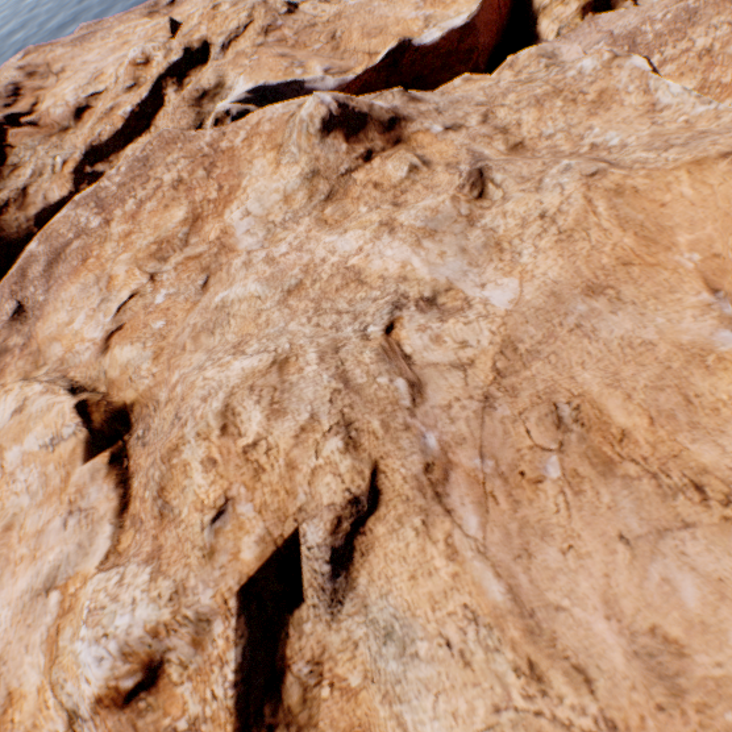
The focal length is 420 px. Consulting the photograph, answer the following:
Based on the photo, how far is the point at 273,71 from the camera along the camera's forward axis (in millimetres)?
28097

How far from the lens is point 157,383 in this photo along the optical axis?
1705cm

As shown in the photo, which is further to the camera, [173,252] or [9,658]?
[173,252]

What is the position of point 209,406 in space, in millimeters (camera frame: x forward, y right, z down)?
(13265, -4977, 1289)

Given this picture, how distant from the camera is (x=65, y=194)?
1234 inches

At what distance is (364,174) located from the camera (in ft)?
70.1

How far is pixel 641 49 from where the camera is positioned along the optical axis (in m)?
26.6

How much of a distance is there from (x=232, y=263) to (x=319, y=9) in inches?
1216

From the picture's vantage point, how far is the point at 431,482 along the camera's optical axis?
37.0 feet

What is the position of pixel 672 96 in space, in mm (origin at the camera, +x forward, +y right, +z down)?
(18519, 13063, -11493)

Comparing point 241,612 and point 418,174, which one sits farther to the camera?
point 418,174

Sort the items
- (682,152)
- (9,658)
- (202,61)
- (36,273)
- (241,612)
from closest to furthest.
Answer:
(241,612), (9,658), (682,152), (36,273), (202,61)

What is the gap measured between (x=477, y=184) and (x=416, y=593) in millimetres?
16226

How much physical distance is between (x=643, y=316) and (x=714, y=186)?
5.14m

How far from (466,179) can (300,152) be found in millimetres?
9251

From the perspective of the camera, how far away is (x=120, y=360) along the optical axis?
18352mm

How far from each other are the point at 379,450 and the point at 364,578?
3.39 metres

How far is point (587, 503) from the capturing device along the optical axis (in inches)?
445

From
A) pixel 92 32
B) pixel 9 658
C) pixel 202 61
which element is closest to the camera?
pixel 9 658

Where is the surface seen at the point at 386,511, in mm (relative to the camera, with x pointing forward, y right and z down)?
(11201, 532, 3890)

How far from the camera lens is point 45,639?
11988 millimetres

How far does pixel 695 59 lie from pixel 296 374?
30.4 m

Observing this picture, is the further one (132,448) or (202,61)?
(202,61)
